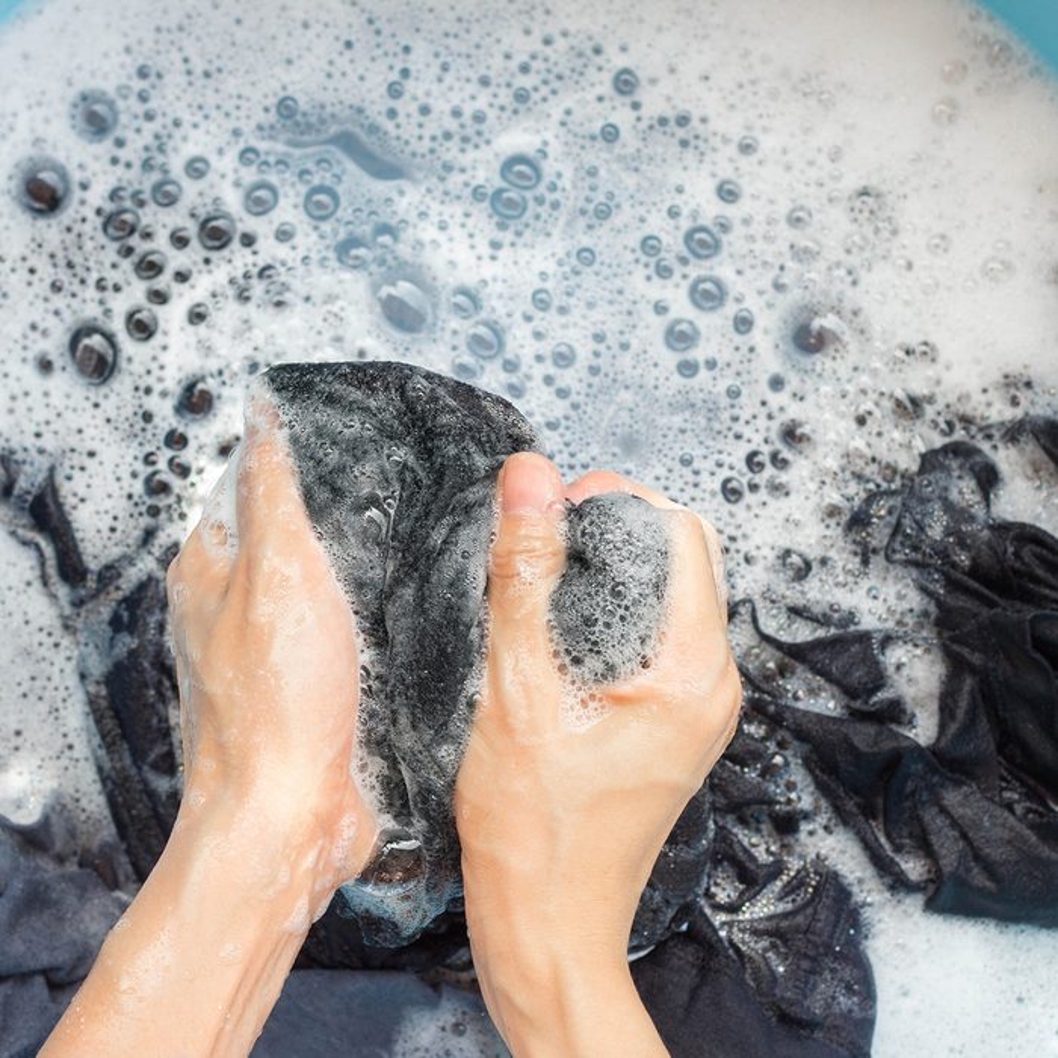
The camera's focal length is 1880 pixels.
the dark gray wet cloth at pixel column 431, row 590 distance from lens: 66.5 cm
